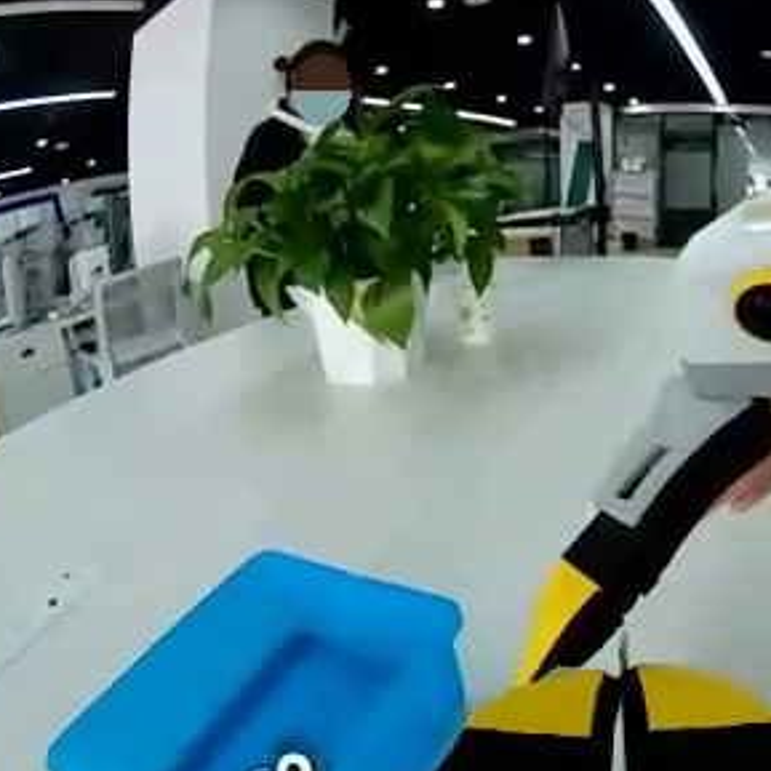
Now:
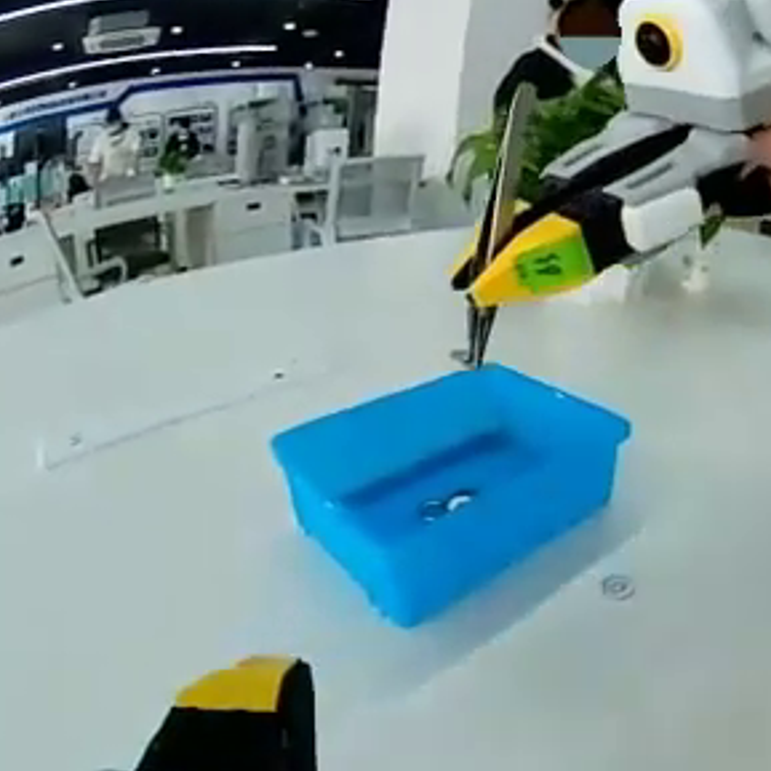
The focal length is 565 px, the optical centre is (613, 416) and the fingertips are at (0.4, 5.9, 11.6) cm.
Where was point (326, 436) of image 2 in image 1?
[106, 722]
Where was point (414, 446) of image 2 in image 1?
[215, 690]
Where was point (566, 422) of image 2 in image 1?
[384, 620]
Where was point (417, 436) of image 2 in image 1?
[214, 675]
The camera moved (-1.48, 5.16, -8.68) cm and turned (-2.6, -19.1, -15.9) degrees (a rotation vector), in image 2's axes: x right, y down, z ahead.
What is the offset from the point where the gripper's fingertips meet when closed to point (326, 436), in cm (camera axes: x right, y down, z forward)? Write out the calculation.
Match in image 1: (106, 722)
Lens distortion: too large to triangulate
Depth ≈ 28.0 cm
Right of the camera ≈ -15.6 cm
Down from the camera ≈ 1.1 cm
From the fingertips = (right, down, depth) − fingertips = (-15.6, 1.1, 28.0) − (0.4, 5.9, 11.6) = (-16.0, -4.8, 16.4) cm
Is that point where the fingertips would close? no
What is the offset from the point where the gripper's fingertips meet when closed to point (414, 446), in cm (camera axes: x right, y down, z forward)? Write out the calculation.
Match in image 1: (215, 690)
Lens distortion: too large to triangulate
Depth ≈ 33.2 cm
Right of the camera ≈ -12.2 cm
Down from the camera ≈ 1.9 cm
From the fingertips = (right, down, depth) − fingertips = (-12.2, 1.9, 33.2) − (0.4, 5.9, 11.6) = (-12.6, -4.0, 21.6) cm
Is that point where the fingertips would close? no
